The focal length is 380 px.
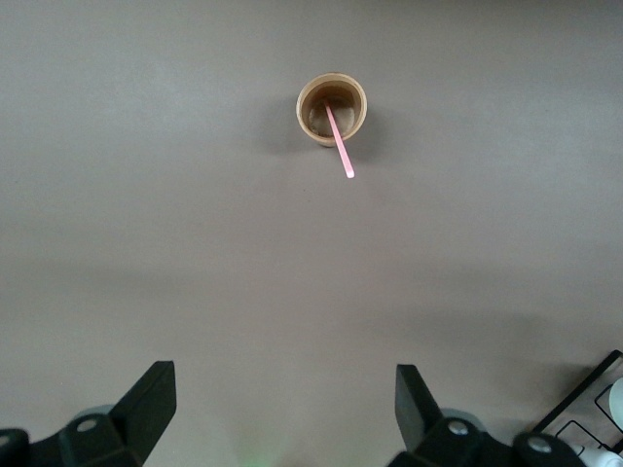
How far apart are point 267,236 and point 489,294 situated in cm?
36.8

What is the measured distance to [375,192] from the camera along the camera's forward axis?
22.88 inches

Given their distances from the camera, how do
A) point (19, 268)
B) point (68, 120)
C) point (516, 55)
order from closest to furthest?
point (516, 55) → point (68, 120) → point (19, 268)

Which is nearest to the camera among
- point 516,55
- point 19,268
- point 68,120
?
point 516,55

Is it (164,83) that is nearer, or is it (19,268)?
(164,83)

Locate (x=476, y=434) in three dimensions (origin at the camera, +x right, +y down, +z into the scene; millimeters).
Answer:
(44, 55, 102)

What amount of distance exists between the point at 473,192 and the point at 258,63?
1.235 ft

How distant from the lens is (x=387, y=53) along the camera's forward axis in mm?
543

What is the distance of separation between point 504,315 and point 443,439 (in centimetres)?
58.5

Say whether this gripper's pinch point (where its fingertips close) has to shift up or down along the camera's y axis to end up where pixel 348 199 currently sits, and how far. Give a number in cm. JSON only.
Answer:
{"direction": "up", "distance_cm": 11.4}

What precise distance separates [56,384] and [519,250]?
32.36 inches

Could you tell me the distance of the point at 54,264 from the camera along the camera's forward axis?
623mm

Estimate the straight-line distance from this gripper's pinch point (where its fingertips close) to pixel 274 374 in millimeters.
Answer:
516

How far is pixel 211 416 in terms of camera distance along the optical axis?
0.67m

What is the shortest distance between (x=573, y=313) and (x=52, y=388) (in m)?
0.90

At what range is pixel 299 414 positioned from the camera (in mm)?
658

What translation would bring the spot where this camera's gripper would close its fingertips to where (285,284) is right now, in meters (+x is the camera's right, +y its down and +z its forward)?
(-0.035, 0.021, 0.450)

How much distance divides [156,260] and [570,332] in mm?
689

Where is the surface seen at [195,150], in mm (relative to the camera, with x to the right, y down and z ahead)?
(-183, -131, 579)

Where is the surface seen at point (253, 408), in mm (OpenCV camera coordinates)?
(-106, 305, 659)

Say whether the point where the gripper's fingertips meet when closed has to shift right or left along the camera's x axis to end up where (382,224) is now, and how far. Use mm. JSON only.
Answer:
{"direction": "right", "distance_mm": 117}

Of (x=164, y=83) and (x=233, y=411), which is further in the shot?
(x=233, y=411)

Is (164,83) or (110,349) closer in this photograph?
(164,83)

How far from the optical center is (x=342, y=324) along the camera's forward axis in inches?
24.54

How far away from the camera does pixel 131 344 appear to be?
64.5 cm

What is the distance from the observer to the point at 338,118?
552 millimetres

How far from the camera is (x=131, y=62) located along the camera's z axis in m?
0.56
